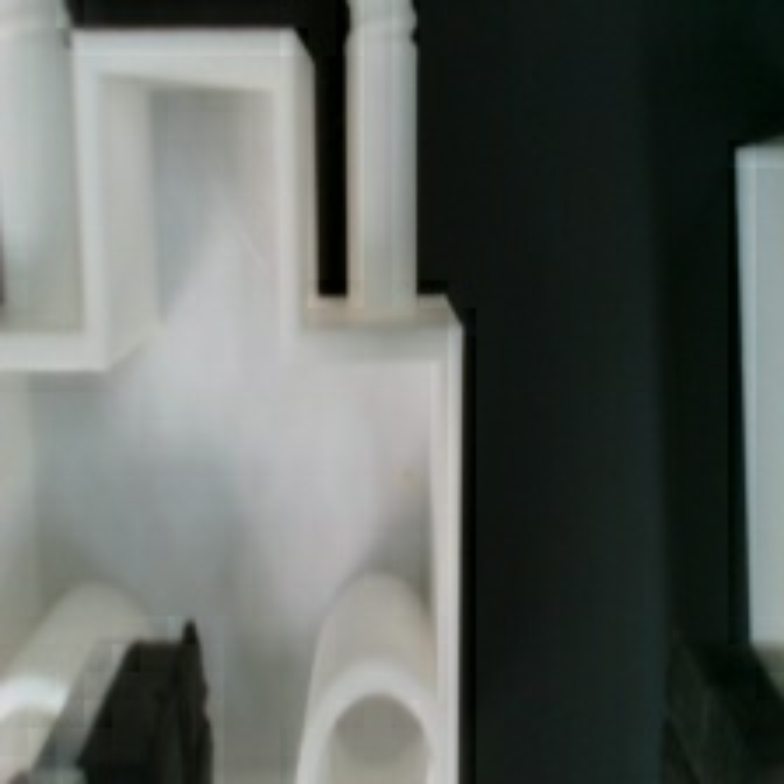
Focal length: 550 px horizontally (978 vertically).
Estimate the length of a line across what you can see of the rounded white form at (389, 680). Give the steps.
Real span ≈ 2.8 cm
Edge pixels: (313, 680), (435, 680)
Span in pixels = 435 − 313 = 122 px
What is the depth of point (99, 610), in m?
0.13
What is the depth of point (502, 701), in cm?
14.7
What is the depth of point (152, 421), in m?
0.13
